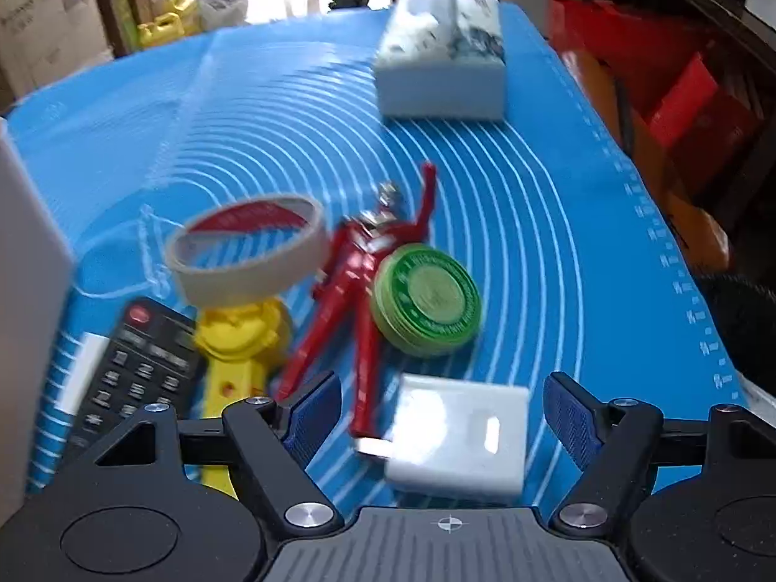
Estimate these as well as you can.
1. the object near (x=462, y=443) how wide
0.051m
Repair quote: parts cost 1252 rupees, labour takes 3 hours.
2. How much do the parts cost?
The parts cost 1252 rupees.
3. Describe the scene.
A two-fingered gripper points at a blue surface with white curved lines on it. On the surface are a black remote, a roll of tape, a red toy figure, a yellow object, a green-topped round container and a glossy white object. A white box sits farther back, and there is clutter around the edges.
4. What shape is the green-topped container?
It is round, like a short cylinder.
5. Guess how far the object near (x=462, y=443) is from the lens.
0.161m
